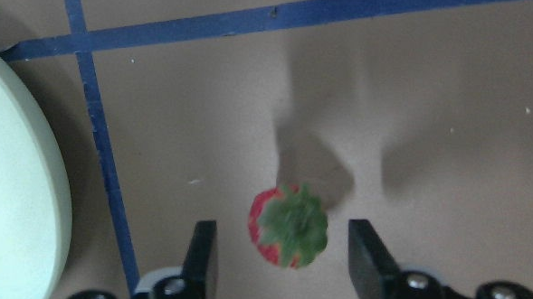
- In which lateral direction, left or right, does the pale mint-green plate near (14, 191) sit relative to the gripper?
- Going by the photo, left.
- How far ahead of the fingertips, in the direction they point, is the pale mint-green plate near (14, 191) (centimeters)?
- The pale mint-green plate near (14, 191) is 7.8cm ahead.
